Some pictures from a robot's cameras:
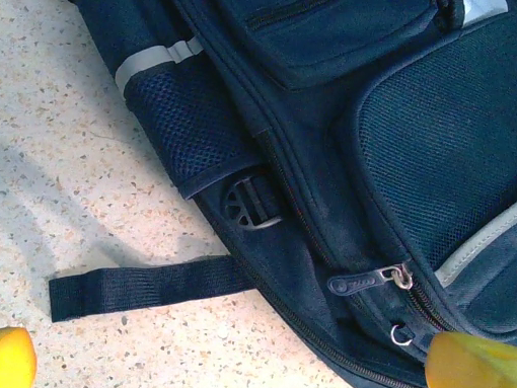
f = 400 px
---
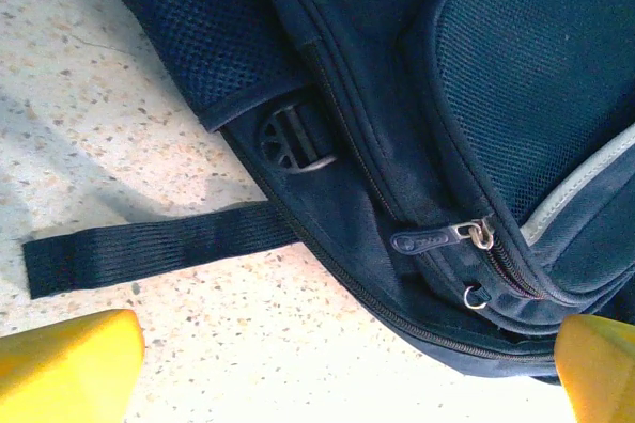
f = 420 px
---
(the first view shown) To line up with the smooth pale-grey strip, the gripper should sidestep left.
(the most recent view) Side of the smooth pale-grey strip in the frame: right.
